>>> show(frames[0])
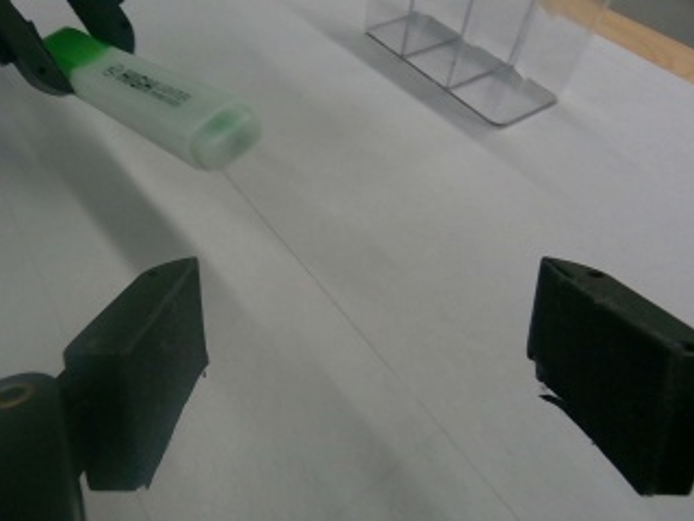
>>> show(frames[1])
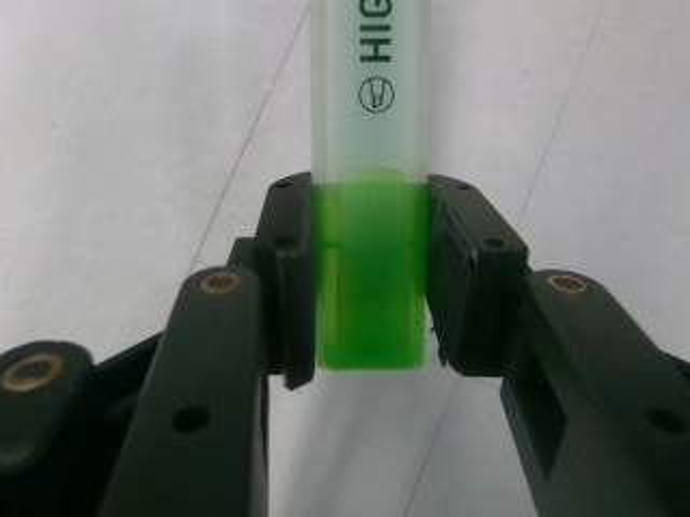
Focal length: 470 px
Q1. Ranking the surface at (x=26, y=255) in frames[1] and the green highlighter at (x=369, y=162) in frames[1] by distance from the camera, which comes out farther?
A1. surface at (x=26, y=255) in frames[1]

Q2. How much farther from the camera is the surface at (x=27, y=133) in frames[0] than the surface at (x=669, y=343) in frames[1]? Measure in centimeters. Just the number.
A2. 8.6

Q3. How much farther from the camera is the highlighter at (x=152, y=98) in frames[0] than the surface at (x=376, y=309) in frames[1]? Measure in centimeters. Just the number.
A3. 5.2

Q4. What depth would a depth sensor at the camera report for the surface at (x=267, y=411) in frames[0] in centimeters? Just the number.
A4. 16.3

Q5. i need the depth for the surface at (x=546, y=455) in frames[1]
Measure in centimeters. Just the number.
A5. 7.0

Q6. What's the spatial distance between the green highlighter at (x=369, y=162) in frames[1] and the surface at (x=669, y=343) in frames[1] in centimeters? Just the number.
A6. 12.0

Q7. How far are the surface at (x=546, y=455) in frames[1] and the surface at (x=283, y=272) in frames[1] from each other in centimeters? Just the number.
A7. 4.9

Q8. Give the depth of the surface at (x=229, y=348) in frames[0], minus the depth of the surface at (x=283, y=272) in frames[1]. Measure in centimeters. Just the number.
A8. 9.9

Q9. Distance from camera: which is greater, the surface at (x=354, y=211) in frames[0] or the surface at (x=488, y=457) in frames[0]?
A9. surface at (x=354, y=211) in frames[0]

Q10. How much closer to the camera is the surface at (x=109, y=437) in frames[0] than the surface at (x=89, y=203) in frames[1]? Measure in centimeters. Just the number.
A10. 8.9

